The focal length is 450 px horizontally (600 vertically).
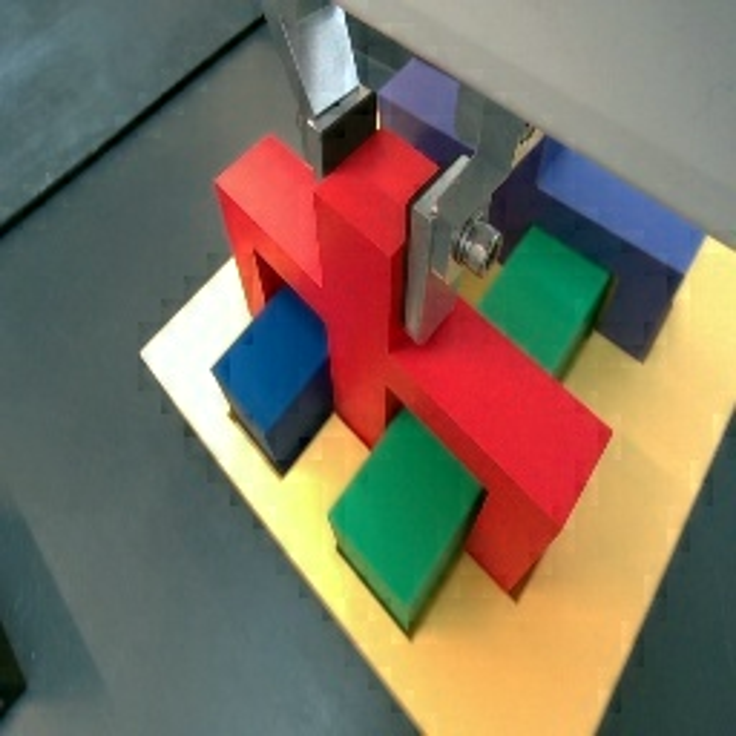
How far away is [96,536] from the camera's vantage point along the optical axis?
0.252 m

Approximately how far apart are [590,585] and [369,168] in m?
0.138

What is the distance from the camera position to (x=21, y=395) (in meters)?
0.299

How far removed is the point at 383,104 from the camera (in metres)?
0.237

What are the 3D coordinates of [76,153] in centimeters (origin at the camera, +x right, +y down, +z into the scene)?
(-24.8, -14.0, 38.8)

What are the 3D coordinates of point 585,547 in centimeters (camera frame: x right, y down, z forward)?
(8.7, 5.2, 17.1)

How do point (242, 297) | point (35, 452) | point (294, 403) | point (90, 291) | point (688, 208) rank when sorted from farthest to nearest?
point (90, 291)
point (35, 452)
point (242, 297)
point (294, 403)
point (688, 208)

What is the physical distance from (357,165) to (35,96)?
382 millimetres

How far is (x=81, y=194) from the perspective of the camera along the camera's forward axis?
0.380 metres

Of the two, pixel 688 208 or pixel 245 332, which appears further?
pixel 245 332

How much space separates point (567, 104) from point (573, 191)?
14.1 centimetres

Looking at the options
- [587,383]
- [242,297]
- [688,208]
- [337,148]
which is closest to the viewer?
[688,208]

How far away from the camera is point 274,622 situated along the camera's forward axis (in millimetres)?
223

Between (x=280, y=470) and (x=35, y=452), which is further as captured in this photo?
(x=35, y=452)

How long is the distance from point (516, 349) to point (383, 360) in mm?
45

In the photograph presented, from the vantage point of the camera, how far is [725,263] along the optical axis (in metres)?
0.218

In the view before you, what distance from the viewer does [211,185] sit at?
367 mm

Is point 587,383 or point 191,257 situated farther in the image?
point 191,257

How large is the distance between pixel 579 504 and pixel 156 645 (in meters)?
0.206

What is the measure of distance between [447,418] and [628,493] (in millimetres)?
89

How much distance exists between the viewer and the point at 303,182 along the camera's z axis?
19.1 cm

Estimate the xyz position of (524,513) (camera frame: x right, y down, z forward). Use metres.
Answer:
(0.051, 0.034, 0.138)

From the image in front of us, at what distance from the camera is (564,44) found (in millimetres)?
62
